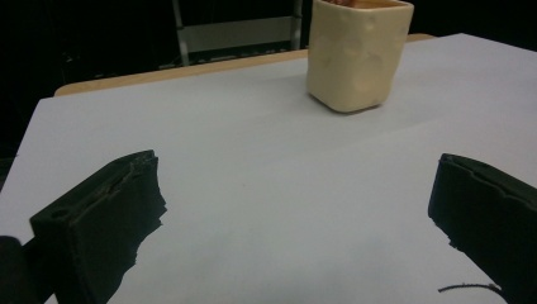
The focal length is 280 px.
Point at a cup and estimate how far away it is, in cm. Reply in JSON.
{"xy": [356, 53], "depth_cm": 27.1}
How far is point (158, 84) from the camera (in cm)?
38.4
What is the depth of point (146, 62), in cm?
156.9
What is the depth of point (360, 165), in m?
0.247
